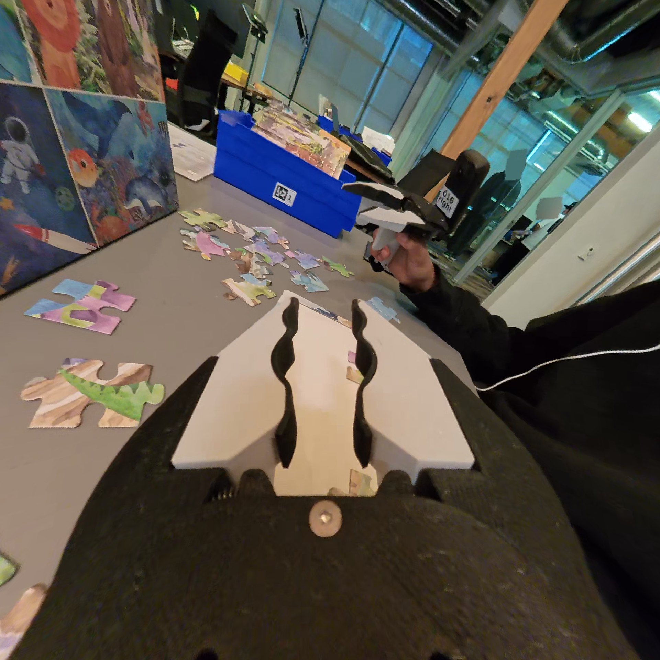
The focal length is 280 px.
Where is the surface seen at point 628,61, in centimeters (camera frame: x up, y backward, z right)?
(268.4, -277.0, 299.0)

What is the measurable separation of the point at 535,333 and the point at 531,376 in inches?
4.26

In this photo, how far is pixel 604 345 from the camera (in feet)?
1.019

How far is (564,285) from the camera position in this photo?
2.691 meters

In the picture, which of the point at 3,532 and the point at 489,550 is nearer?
the point at 489,550

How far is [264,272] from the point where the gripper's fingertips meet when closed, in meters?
0.225

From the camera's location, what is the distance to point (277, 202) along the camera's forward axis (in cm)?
55.1

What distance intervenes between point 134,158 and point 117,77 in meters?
0.060

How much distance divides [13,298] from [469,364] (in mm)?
551

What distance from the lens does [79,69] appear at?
20.5 cm

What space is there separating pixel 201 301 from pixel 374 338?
0.697 ft

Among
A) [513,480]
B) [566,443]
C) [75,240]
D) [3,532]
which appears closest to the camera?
[513,480]

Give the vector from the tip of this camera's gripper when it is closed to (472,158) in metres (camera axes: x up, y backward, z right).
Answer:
(0.201, -0.195, 0.180)

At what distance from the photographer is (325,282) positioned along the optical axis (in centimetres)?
41.4

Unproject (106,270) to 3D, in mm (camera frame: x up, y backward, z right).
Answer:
(51, -235, -190)

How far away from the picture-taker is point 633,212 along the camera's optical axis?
2.319 metres

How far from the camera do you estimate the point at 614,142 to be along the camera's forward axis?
11.791 ft

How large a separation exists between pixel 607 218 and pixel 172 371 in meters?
3.459

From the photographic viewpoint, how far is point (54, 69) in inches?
7.38

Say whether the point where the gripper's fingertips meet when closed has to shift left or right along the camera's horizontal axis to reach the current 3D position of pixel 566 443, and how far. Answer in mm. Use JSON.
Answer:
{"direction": "right", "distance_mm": 231}

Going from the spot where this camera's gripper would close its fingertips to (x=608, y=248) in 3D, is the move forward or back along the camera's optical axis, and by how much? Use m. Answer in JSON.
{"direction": "forward", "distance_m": 2.318}

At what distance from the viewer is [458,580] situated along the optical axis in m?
0.043

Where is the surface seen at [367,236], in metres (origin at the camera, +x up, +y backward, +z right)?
(0.249, -0.740, 0.102)

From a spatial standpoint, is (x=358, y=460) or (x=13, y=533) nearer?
(x=13, y=533)

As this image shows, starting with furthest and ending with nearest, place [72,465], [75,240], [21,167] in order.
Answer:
[75,240], [21,167], [72,465]

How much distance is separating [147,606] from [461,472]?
0.199 ft

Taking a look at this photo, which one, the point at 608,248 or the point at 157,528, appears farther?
the point at 608,248
